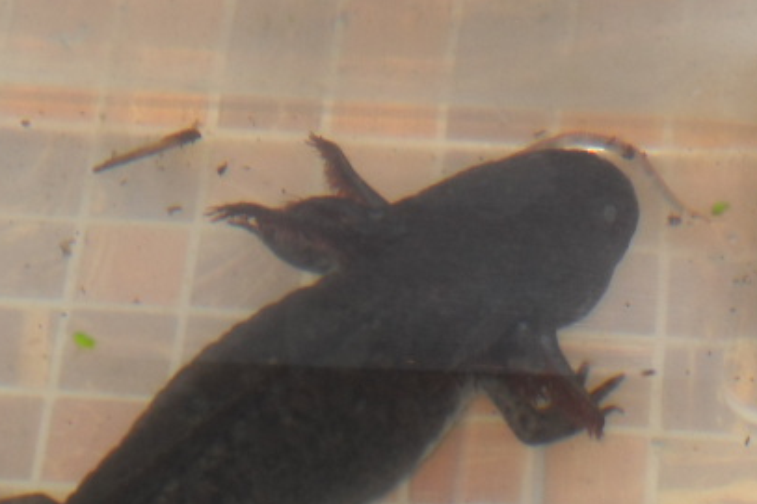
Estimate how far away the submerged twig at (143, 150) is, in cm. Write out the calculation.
Edges: (93, 172), (201, 131)
Physical size ≈ 2.3 cm
Size in the image = √((201 - 93)² + (172 - 131)²) = 116 px
Focal length ≈ 4120 px
Depth = focal length × physical size / size in the image = 4120 × 2.3 / 116 = 81.7 cm
